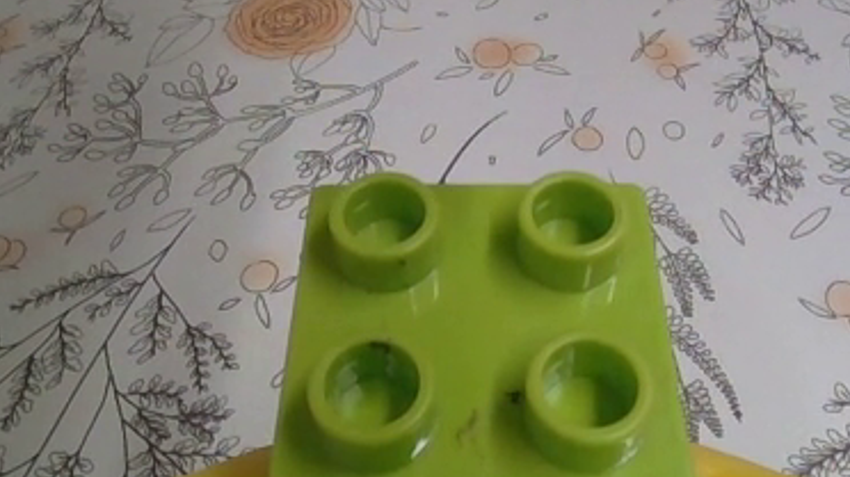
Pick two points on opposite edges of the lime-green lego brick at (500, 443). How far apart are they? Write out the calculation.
Actual size ≈ 3.1 cm
Edge pixels: (275, 443), (686, 443)
Apparent size = 686 - 275 = 411 px
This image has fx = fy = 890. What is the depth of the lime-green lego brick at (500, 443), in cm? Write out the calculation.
Distance from the camera = focal length · actual size / apparent size = 890 · 3.1 / 411 = 6.7 cm
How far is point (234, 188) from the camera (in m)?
0.228
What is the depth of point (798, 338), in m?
0.189
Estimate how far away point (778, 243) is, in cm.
20.6
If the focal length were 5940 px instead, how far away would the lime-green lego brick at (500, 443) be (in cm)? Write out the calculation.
Distance from the camera = focal length · actual size / apparent size = 5940 · 3.1 / 411 = 44.8 cm
